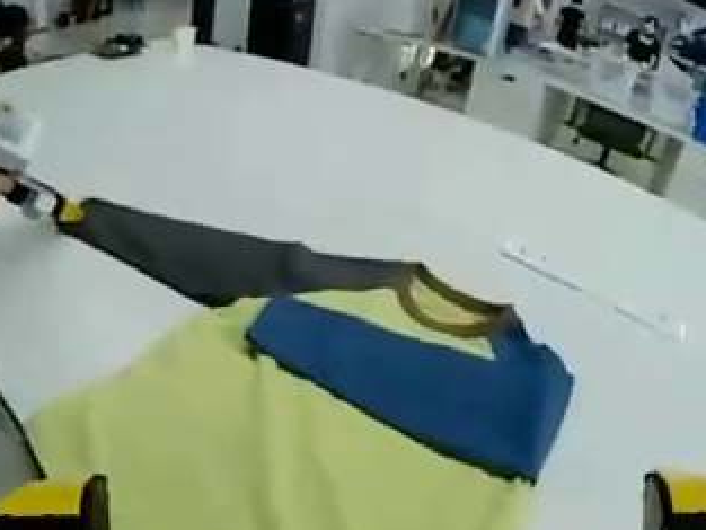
pixel [528, 425] depth from viewpoint ... 15.2 inches.
sensor-to-white table at [341, 156] distance ... 33.4 inches.
distance from the thin pale strip at [587, 294] to the yellow shirt at [271, 519] ... 19.7 inches.
camera range to the thin pale strip at [587, 294] ... 23.4 inches.
